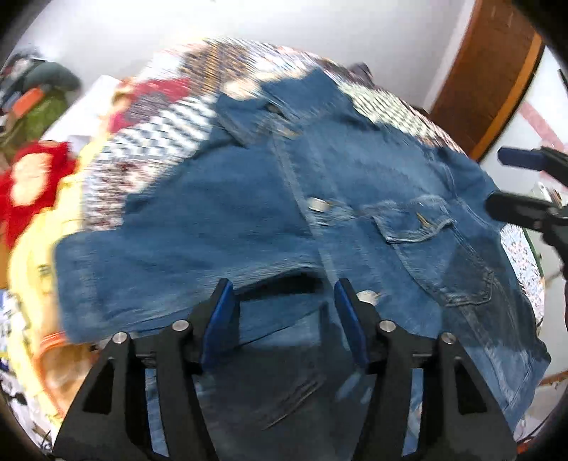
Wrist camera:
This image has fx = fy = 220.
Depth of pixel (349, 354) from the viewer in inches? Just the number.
5.2
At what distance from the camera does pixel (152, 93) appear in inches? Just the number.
13.8
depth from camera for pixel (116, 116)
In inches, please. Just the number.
12.7
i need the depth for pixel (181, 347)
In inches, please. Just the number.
2.4
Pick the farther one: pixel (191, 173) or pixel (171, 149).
pixel (171, 149)
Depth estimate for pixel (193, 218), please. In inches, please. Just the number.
8.0
